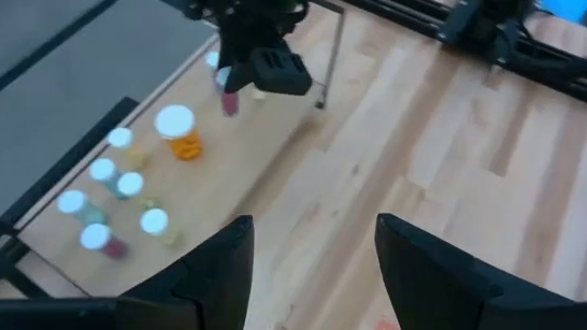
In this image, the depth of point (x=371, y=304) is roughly 43 cm.
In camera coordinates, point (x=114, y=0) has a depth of 189 cm.
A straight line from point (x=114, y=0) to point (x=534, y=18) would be 199 cm long.
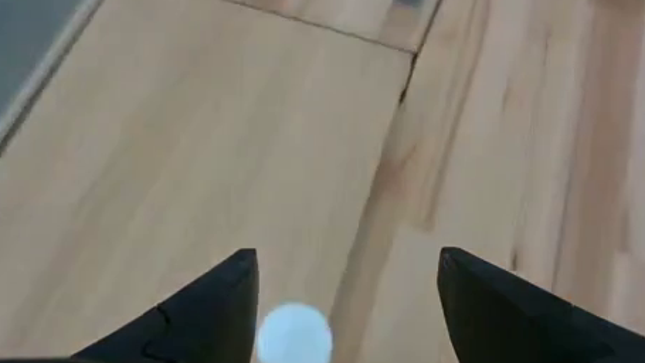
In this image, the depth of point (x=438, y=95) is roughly 32 cm.
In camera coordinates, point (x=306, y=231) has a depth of 24 cm.
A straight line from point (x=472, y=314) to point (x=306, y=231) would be 15 cm long.
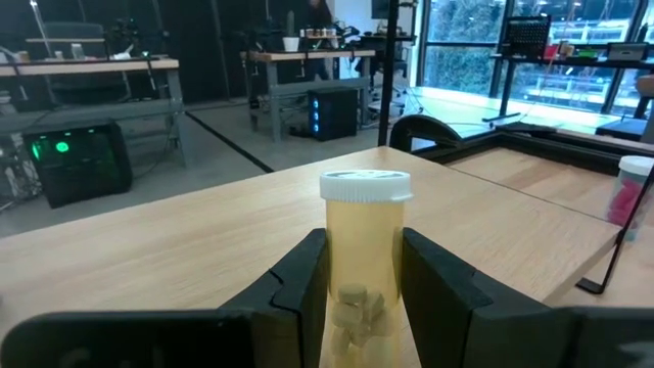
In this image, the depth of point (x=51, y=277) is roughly 15 cm.
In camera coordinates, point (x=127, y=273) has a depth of 15 cm.
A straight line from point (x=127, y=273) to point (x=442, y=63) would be 528 cm long.
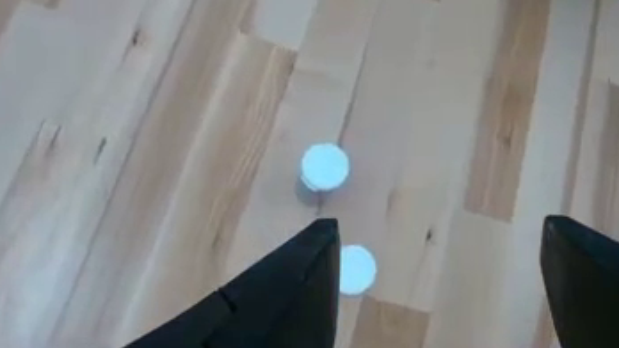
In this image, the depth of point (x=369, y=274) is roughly 31 cm.
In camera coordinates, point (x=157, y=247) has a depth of 36 cm.
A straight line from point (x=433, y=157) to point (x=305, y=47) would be 12 cm long.
